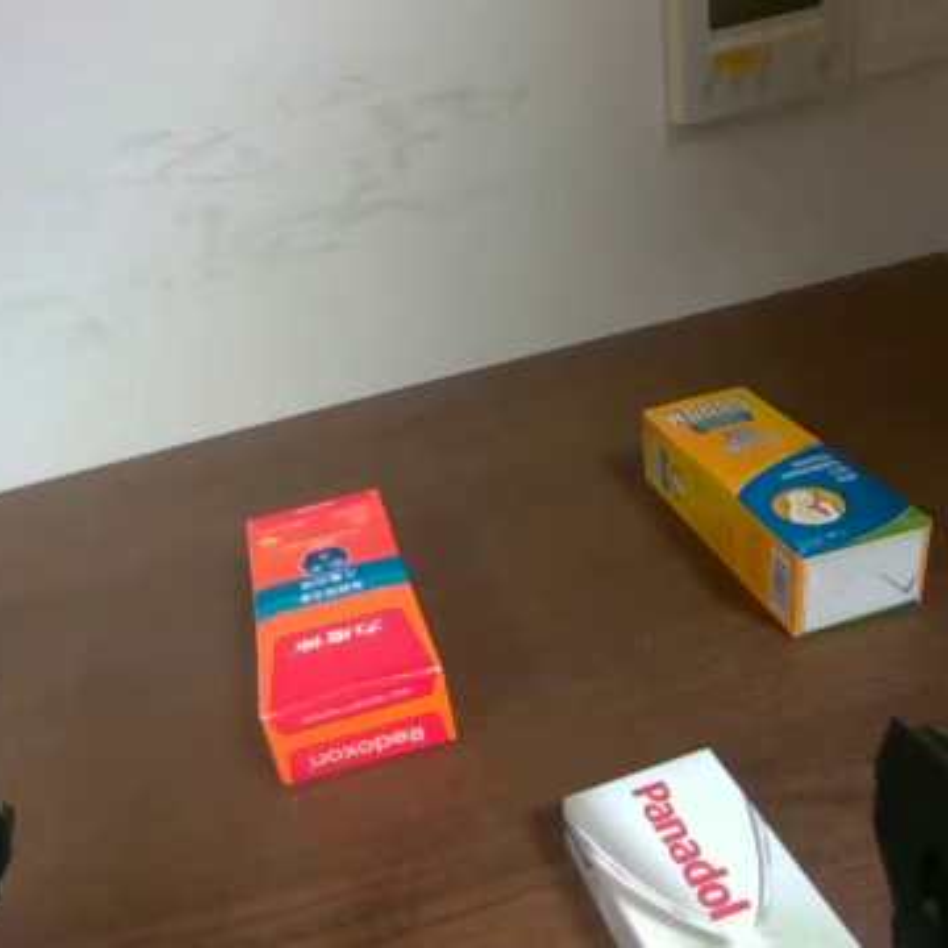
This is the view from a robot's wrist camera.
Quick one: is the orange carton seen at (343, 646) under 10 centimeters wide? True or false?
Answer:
True.
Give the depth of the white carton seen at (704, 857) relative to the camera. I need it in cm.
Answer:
24.3 centimeters.
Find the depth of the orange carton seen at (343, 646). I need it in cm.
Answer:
33.2 centimeters.
